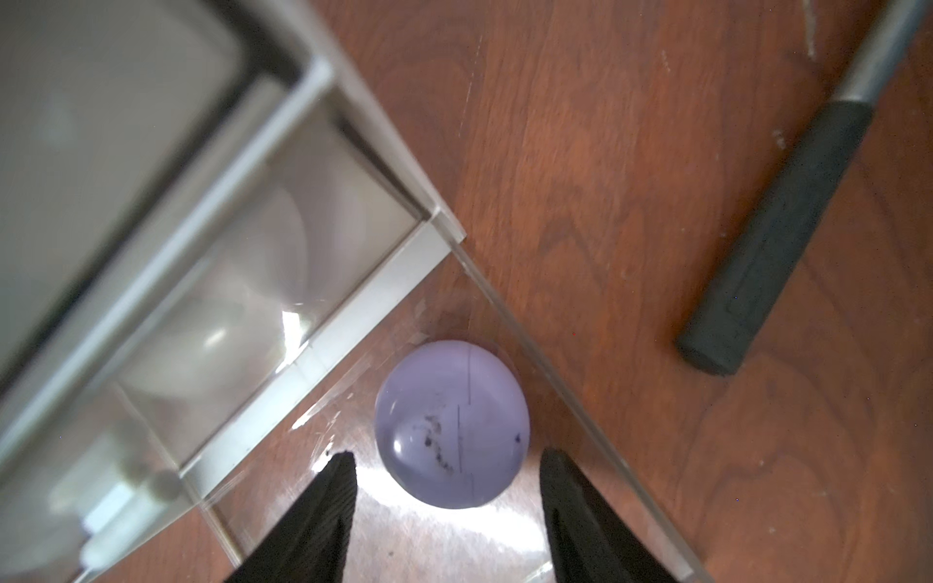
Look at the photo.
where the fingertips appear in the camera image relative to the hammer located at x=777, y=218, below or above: below
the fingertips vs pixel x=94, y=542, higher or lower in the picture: higher
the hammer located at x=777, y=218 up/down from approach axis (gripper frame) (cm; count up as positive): 6.1
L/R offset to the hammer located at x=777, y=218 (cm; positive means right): 9.8
